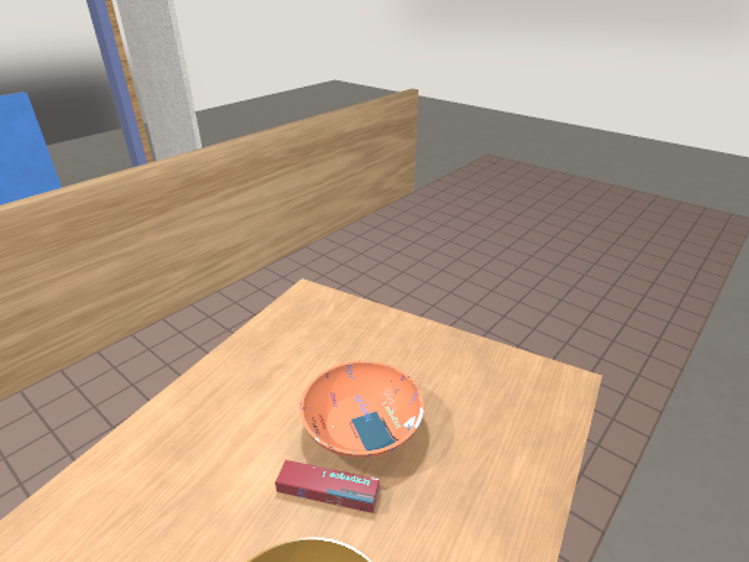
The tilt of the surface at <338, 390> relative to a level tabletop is 40°.
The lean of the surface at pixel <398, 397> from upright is 49°.
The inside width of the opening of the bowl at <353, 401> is 107 mm.
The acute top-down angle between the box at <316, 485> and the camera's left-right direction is 13°.
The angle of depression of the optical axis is 33°.
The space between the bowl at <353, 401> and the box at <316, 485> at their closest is 12 mm.
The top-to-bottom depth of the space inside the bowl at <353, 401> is 24 mm.
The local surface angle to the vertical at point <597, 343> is 90°.
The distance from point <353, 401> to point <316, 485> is 100 mm.
